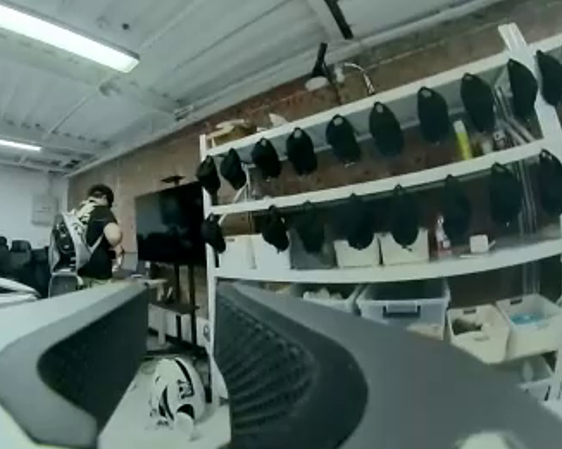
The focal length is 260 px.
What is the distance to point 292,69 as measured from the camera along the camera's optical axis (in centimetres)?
204.2

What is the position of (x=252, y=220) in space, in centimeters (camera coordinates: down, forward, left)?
(-3.5, 236.3, 24.7)

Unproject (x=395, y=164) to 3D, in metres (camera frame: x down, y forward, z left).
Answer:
(-0.380, 1.863, -0.817)

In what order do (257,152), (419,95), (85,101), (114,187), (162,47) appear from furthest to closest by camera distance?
1. (114,187)
2. (85,101)
3. (162,47)
4. (257,152)
5. (419,95)

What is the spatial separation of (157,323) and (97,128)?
3.012 meters

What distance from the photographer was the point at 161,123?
9.620 ft

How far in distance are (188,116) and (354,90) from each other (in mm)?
1731

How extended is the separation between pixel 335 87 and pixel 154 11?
1.406 metres

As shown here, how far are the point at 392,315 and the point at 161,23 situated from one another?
2.383 metres

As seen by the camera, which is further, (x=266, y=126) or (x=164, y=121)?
(x=164, y=121)

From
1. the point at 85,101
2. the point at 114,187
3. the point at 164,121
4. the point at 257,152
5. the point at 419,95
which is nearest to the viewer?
the point at 419,95

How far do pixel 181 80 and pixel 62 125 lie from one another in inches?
87.03

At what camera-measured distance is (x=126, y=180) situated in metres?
3.363

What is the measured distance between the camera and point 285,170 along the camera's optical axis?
223.5 cm

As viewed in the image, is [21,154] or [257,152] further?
[21,154]

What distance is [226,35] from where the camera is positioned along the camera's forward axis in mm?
1821

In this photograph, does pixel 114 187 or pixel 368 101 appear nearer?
pixel 368 101

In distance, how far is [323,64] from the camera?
61.22 inches

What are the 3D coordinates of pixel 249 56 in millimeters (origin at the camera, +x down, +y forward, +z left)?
(-1603, 2194, 215)

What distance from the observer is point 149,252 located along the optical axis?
2486mm

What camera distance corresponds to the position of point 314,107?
210.5 centimetres

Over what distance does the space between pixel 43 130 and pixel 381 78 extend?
14.795 ft

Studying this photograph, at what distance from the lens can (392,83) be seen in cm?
182.7
